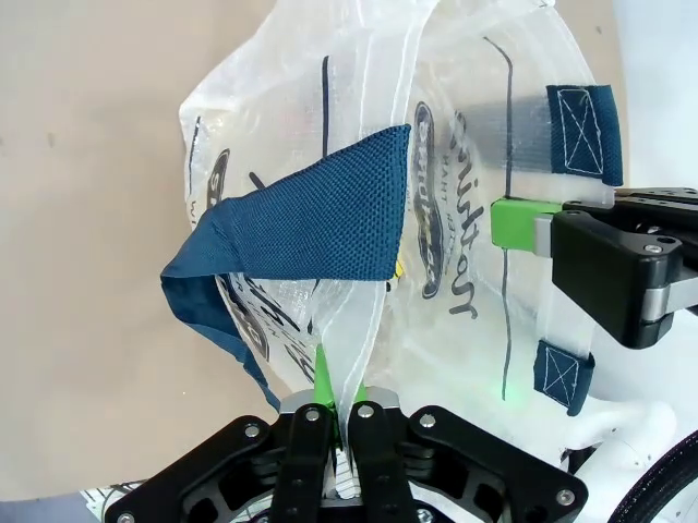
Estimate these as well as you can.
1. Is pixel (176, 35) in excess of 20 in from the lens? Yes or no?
no
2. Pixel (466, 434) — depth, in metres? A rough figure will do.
0.10 m
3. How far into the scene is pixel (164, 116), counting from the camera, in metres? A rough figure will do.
0.31 m
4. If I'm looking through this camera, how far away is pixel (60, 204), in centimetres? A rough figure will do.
30 cm
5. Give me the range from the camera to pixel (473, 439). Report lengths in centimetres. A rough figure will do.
10 cm
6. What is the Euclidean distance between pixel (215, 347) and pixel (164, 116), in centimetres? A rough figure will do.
24 cm
